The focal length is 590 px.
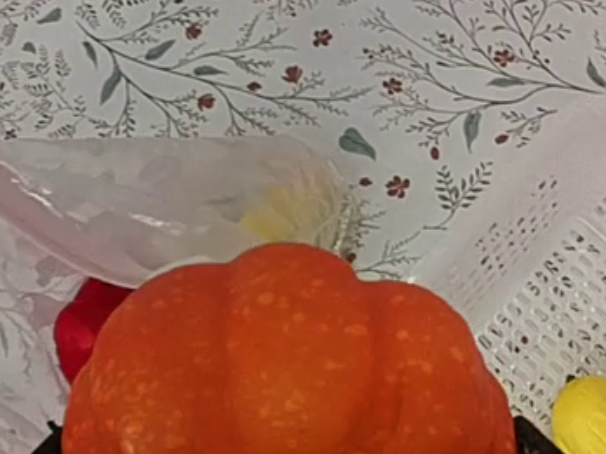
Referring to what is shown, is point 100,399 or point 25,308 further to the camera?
point 25,308

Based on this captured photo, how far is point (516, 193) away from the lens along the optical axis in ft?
1.307

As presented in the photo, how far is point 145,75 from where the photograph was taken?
49.2cm

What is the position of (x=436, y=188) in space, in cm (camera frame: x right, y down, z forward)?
(9.4, -2.6, 41.2)

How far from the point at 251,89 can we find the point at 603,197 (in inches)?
11.10

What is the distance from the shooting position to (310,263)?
0.088 metres

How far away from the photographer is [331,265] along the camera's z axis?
0.292 feet

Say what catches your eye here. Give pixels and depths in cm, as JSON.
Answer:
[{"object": "ribbed orange round fruit", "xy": [291, 409], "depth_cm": 7.1}]

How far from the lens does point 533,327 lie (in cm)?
37.0

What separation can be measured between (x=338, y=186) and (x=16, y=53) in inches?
14.57

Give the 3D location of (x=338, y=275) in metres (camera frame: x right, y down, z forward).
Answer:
(0.005, 0.007, 0.086)

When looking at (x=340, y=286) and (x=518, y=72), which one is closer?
(x=340, y=286)

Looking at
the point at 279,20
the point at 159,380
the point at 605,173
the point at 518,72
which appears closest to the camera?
the point at 159,380

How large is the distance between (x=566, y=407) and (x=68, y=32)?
0.530 meters

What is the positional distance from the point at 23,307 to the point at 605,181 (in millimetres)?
458

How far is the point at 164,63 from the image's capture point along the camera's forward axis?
49.2cm

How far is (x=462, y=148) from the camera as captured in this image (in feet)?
1.361

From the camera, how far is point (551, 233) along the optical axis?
0.385 meters
